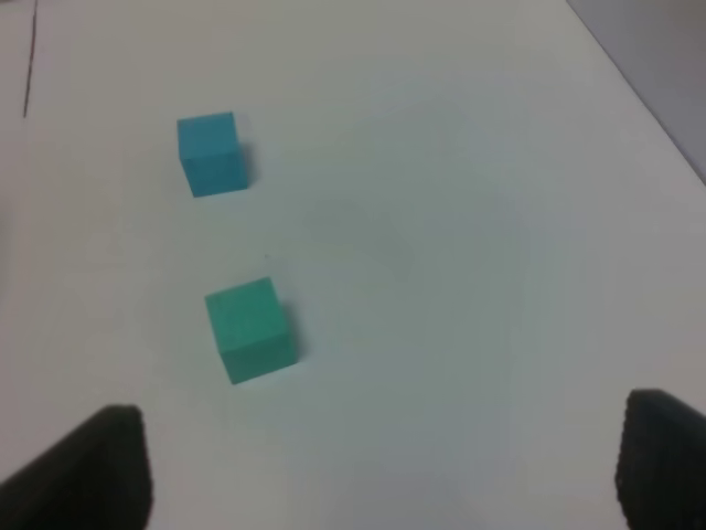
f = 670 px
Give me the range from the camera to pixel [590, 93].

About 20.7 in.

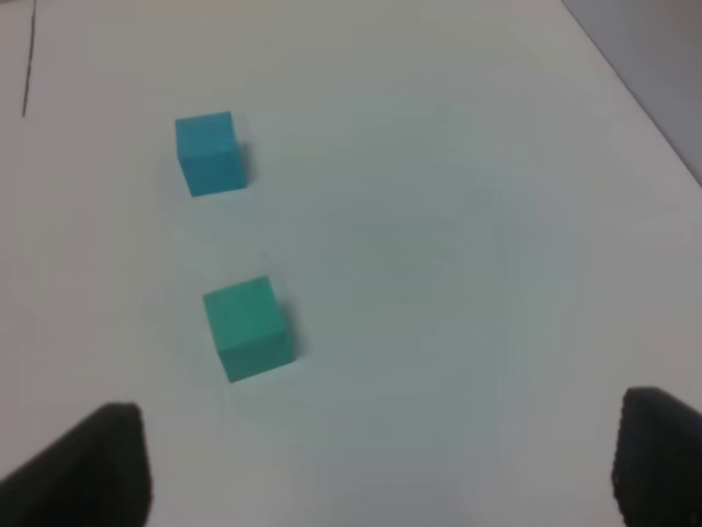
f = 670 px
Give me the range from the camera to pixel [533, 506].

About 13.0 in.

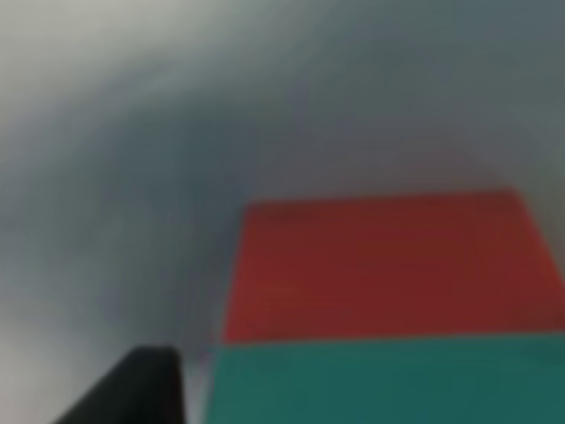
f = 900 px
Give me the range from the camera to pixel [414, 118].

About 4.9 in.

